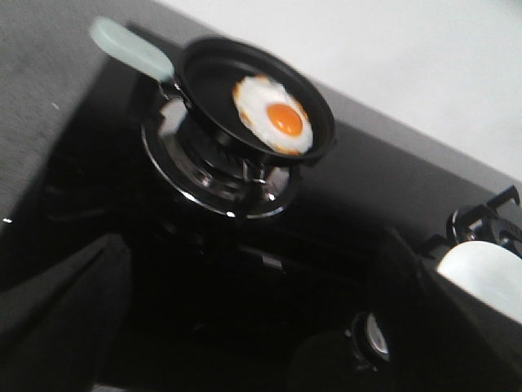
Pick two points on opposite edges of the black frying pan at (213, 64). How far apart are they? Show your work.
True size ≈ 15.5 cm
Edge pixels: (182, 54), (323, 153)
Size in the image = √((323 − 182)² + (153 − 54)²) = 172 px
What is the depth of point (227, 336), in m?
0.301
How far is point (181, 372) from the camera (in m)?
0.269
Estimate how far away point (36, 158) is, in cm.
31.9
